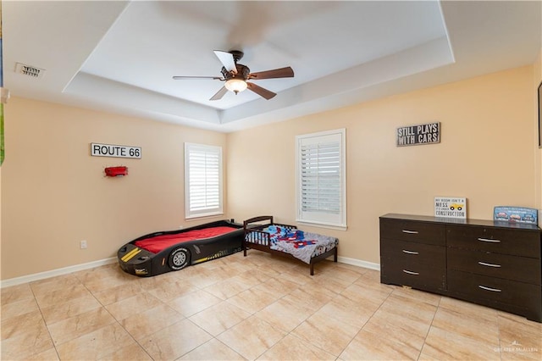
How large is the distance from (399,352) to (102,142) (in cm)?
498

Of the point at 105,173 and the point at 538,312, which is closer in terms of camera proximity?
the point at 538,312

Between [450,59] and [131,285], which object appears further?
[131,285]

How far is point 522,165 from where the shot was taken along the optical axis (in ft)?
9.43

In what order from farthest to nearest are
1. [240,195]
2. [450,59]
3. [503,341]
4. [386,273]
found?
[240,195], [386,273], [450,59], [503,341]

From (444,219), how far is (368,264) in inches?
53.0

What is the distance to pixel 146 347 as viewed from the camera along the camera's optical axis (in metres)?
2.19

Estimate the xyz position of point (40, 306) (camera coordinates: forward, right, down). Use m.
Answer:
(2.89, -2.65, 1.44)

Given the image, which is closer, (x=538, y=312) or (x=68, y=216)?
(x=538, y=312)

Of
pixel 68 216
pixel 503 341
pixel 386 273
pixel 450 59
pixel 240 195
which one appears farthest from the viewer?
pixel 240 195

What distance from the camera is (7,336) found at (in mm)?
2355

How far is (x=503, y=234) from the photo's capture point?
2619 millimetres

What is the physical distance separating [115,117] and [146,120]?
0.54 m

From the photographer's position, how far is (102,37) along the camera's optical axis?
92.0 inches

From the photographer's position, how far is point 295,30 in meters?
2.64

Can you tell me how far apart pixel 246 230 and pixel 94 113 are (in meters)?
3.30

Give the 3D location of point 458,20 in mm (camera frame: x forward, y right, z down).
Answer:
(2088, 1552, -1321)

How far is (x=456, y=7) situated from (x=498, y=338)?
2.80m

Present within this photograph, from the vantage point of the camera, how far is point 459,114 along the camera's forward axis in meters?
3.23

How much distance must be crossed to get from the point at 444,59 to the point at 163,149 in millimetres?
4786

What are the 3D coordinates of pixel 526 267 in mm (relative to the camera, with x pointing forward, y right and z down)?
(2508, 2538, 863)

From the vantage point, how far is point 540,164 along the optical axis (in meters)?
2.64

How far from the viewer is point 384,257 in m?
3.40
